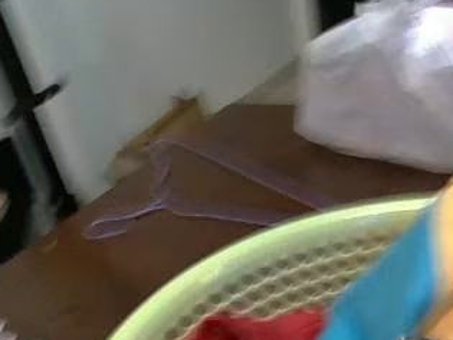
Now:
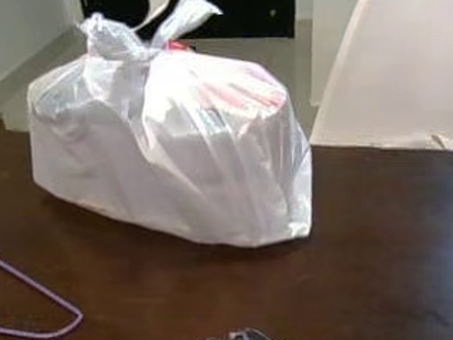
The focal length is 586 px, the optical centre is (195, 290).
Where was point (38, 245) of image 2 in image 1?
[298, 173]
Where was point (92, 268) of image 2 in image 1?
[345, 188]
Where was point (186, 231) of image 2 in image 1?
[429, 162]
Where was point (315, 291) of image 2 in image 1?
out of view
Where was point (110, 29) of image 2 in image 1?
out of view
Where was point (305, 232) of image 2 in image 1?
out of view
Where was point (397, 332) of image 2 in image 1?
out of view
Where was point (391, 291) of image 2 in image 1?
out of view
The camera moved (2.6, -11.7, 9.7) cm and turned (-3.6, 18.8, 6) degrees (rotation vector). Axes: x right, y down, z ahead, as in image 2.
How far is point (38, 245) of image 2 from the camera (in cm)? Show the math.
In image 1: (298, 173)
Lens distortion: small
Without the rotation = (298, 173) rotated by (3.6, -18.8, -6) degrees = (89, 134)
Parallax in y = 134 - 245 = -111 px
Pixels from centre = 134 - 290 = -156 px
Depth = (focal length · move down - pixels from centre · move ahead) / parallax = (586 · (-11.7) - (-156) · 9.7) / (-111) = (-6856.2 - (-1513.2)) / (-111) = -5343 / (-111) = 48.1 cm
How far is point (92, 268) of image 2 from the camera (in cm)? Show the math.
In image 1: (345, 188)
Lens distortion: small
Without the rotation = (345, 188) rotated by (3.6, -18.8, -6) degrees = (137, 148)
Parallax in y = 148 - 268 = -120 px
Pixels from centre = 148 - 290 = -142 px
Depth = (focal length · move down - pixels from centre · move ahead) / parallax = (586 · (-11.7) - (-142) · 9.7) / (-120) = (-6856.2 - (-1377.4)) / (-120) = -5478.8 / (-120) = 45.7 cm
